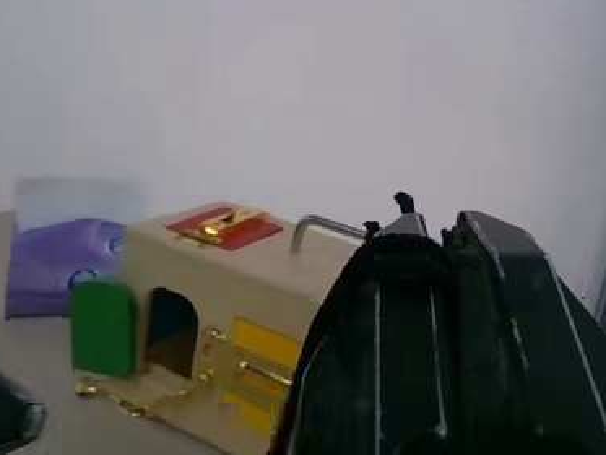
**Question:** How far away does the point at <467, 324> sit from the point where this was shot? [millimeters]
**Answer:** 69

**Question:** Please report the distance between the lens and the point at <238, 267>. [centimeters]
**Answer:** 39.5

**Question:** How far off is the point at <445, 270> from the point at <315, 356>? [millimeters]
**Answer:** 19

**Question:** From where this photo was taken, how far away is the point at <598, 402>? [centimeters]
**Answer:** 5.9

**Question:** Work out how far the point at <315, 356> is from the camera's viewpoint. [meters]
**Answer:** 0.069

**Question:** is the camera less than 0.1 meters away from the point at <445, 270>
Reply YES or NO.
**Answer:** YES.

